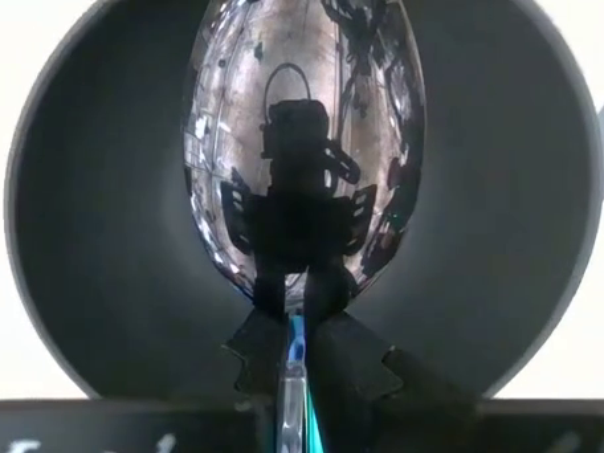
[request] To get the bowl at (84, 199) over to the shiny spoon at (301, 121), would it have to move closer to the camera or farther from the camera?
[reply] Closer.
[request] Taking the bowl at (84, 199) as the fixed target, in which direction, right or left, must the shiny spoon at (301, 121) travel within the frame?
[reply] Left.
